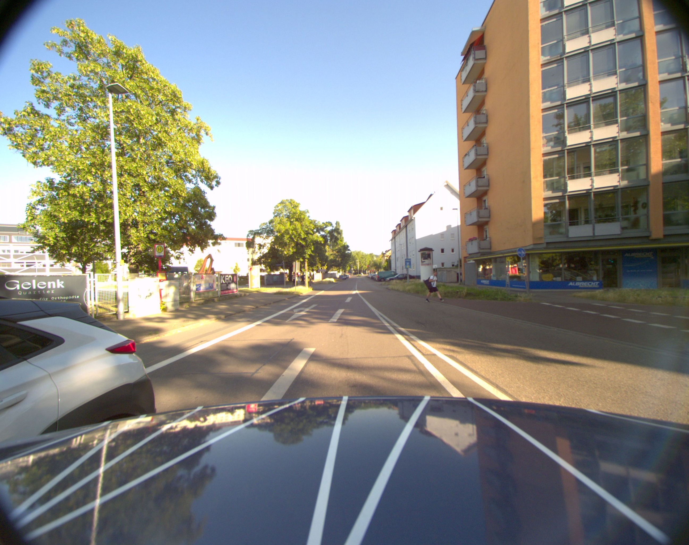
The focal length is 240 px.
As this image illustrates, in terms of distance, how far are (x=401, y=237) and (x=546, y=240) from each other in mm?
48982

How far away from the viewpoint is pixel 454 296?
14533mm

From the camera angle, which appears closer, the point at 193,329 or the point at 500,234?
the point at 193,329

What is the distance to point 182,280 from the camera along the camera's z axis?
504 inches

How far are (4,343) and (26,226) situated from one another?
1417 centimetres

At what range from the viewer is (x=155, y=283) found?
10.5m

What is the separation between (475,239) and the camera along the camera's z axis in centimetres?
2174

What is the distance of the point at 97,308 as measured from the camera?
28.2 ft

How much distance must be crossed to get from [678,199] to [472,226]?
1235 centimetres

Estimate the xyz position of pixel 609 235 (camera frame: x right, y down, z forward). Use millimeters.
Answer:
(15054, -2286, 13823)

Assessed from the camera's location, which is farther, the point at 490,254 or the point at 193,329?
the point at 490,254

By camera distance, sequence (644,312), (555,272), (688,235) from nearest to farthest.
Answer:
(644,312) < (688,235) < (555,272)

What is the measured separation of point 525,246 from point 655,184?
20.8ft

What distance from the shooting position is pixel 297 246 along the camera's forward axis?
2844 centimetres

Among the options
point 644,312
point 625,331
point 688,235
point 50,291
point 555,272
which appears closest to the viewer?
point 625,331

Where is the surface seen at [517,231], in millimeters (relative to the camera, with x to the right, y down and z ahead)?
(12501, -3151, 17593)

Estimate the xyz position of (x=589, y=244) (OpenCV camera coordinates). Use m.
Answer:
(14.49, -1.83, 14.35)

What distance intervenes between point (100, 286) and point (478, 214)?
26828 millimetres

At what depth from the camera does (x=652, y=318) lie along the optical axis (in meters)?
8.13

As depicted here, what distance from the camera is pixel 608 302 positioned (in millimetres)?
11445

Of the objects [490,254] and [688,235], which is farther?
[490,254]

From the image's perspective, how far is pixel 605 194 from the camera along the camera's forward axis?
45.9 feet

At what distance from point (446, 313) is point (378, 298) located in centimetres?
630
